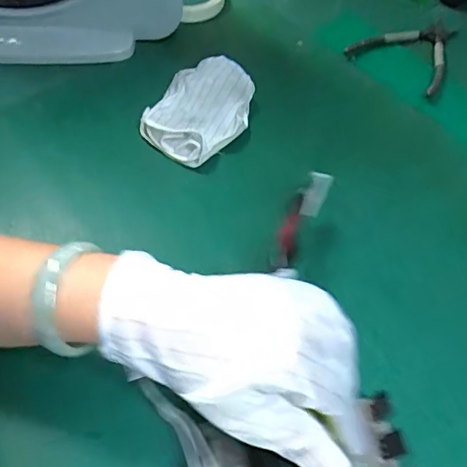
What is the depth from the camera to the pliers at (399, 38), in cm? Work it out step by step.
Opposite edges: (346, 47), (436, 93)
Actual size across the line of sight ≈ 11.8 cm
Apparent size = sqrt((436 - 346)^2 + (93 - 47)^2) = 101 px
Focal length ≈ 480 px
Depth = focal length * actual size / apparent size = 480 * 11.8 / 101 = 56.1 cm
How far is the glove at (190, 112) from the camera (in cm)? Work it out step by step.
Opposite edges: (240, 66), (164, 154)
Actual size across the line of sight ≈ 11.7 cm
Apparent size = sqrt((240 - 164)^2 + (154 - 66)^2) = 116 px
Depth = focal length * actual size / apparent size = 480 * 11.7 / 116 = 48.4 cm
